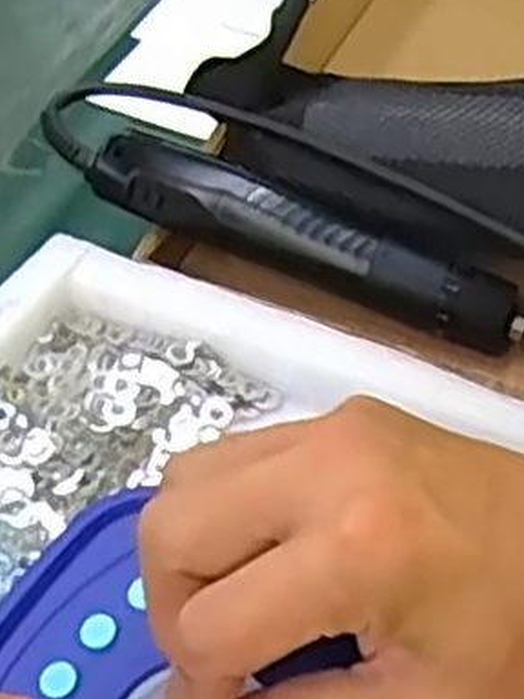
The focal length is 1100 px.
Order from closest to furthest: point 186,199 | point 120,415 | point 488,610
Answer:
1. point 488,610
2. point 120,415
3. point 186,199

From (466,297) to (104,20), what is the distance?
32.3 cm

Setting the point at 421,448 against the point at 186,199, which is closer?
the point at 421,448

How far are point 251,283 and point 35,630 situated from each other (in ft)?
0.697

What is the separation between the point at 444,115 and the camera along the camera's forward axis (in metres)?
0.506

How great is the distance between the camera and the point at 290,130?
50.5 cm

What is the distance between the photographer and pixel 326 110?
20.33 inches

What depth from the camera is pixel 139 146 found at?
1.622 ft

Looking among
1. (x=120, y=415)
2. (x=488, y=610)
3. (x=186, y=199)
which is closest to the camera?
(x=488, y=610)

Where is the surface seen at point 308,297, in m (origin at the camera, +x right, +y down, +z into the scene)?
(0.022, -0.024, 0.504)

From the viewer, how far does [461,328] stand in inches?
18.52

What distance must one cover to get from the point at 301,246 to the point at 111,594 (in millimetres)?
188

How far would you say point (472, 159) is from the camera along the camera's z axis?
0.509 meters

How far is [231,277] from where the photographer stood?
0.517 meters

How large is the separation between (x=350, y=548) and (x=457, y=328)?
22.1 centimetres

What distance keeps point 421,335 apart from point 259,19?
0.257 m

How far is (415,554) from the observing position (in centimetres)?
26.9

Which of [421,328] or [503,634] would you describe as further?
[421,328]

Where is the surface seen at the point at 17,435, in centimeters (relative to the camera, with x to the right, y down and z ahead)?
(-9.5, 3.3, 43.5)

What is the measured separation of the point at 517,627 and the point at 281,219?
248 mm

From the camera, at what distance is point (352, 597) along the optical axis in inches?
10.52

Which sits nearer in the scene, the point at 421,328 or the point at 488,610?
the point at 488,610

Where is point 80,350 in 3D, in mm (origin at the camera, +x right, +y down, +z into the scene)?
(-75, 0, 464)
